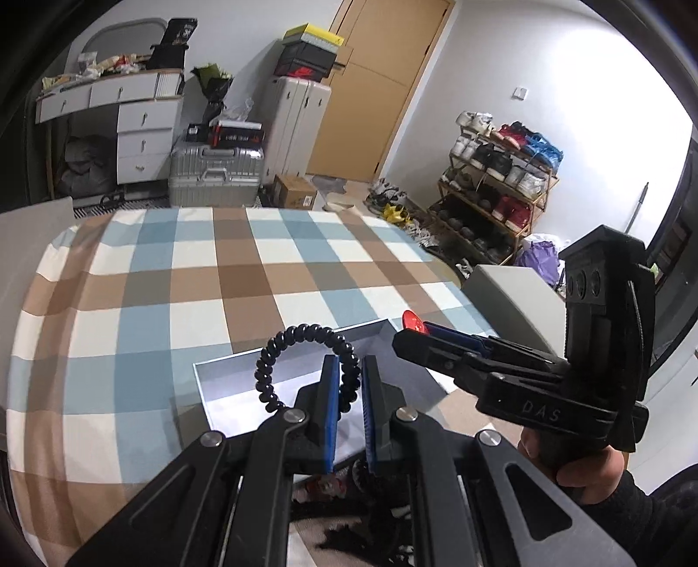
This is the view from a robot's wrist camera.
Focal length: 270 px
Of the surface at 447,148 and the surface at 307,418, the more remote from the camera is the surface at 447,148.
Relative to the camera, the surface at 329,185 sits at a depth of 77.5in.
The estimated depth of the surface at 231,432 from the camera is 7.1in.
